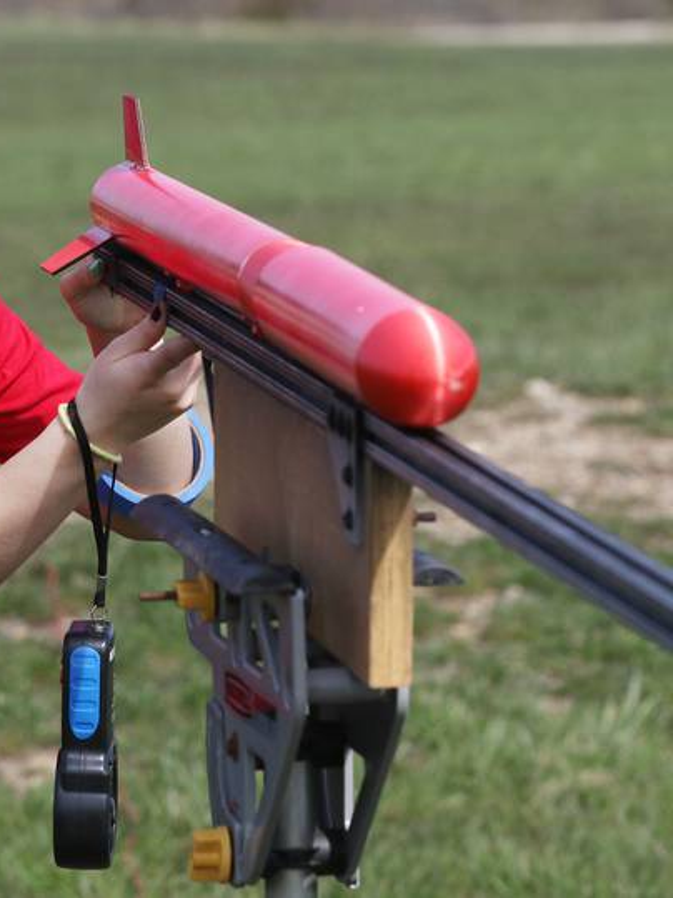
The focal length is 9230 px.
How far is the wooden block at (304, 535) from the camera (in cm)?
485.1
